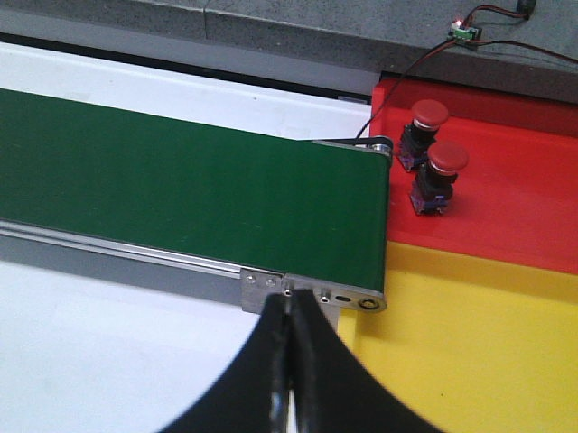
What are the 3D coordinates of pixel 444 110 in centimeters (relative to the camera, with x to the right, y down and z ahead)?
(16.4, -9.9, 46.2)

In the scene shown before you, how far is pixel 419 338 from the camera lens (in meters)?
0.386

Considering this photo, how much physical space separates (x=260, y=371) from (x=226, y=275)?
28.2 cm

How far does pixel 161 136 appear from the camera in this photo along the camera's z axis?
1.385 feet

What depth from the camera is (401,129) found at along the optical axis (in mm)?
557

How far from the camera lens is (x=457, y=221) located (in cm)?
47.0

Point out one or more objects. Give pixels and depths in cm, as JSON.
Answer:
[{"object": "red tray", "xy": [515, 194], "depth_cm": 49.9}, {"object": "yellow tray", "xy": [470, 334], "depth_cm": 39.1}]

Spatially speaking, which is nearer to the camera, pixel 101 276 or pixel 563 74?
pixel 101 276

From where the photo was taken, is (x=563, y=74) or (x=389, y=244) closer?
(x=389, y=244)

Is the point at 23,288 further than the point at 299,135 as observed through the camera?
No

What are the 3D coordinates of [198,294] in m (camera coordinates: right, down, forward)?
(-0.079, 0.080, 0.402)

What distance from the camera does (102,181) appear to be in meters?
0.384

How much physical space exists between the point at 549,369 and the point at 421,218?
0.173m

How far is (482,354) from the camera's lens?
380mm

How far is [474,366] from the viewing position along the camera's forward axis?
373 mm

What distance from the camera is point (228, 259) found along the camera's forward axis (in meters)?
0.346

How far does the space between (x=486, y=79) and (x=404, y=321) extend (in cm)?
30.6

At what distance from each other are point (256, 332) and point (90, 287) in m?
0.353
